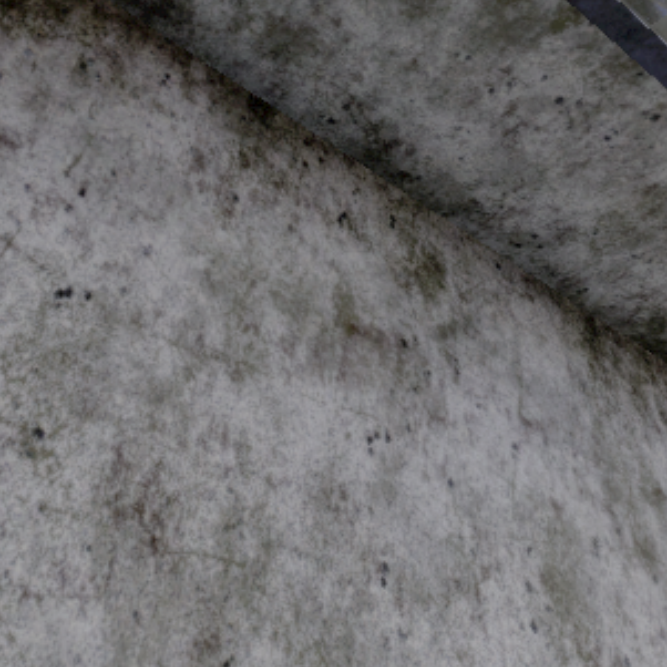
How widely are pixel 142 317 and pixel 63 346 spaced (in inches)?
7.7

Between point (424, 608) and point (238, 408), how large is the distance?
24.5 inches

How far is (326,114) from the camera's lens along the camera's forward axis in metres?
2.08

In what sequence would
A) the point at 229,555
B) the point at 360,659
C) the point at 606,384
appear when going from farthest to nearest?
the point at 606,384, the point at 360,659, the point at 229,555

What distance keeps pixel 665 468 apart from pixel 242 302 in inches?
71.3

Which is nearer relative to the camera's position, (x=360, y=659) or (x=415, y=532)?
(x=360, y=659)

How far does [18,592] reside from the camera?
1.21 metres

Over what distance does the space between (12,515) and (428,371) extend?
1.20 meters

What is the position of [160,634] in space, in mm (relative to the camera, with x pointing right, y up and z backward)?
(-312, -508, -1349)

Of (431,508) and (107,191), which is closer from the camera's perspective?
(107,191)

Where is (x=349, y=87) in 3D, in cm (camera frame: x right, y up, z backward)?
(4, 72, -198)

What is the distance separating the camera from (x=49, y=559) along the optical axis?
125 cm

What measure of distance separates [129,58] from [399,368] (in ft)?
3.66

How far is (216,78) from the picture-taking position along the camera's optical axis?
1.94 metres

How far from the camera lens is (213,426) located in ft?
5.11

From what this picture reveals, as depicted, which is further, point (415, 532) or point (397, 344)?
point (397, 344)

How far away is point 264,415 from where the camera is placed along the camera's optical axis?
1660 millimetres

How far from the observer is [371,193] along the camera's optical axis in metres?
2.23

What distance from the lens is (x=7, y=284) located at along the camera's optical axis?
4.38 ft

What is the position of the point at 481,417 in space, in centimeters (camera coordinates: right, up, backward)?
(41, -22, -219)

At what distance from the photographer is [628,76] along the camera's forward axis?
1.90m

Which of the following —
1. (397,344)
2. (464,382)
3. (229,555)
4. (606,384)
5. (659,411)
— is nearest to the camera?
(229,555)

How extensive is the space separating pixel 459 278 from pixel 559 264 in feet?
1.54
